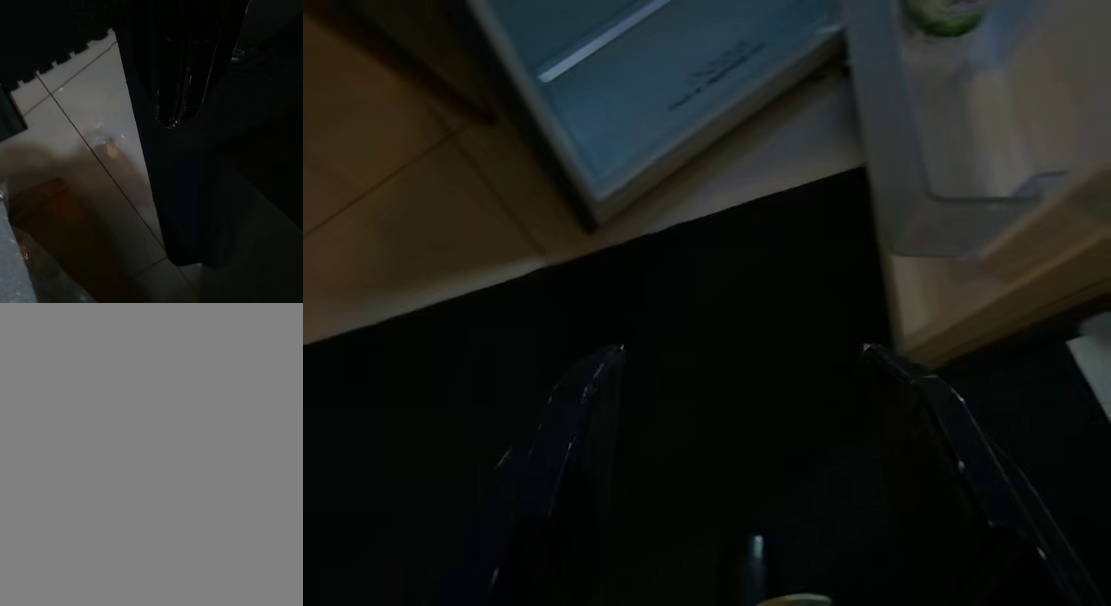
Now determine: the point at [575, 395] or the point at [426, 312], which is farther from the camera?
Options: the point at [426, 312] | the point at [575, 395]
the point at [426, 312]

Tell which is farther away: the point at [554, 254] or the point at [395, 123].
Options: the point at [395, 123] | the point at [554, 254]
the point at [395, 123]

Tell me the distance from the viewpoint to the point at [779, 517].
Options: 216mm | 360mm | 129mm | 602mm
602mm

